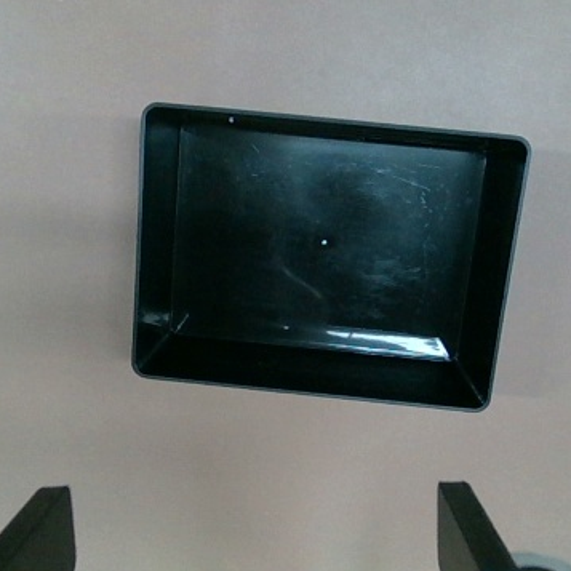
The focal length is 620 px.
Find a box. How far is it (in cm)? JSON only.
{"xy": [325, 258], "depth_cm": 63.5}
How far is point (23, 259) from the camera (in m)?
0.652
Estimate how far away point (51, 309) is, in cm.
66.1
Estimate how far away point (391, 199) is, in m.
0.619
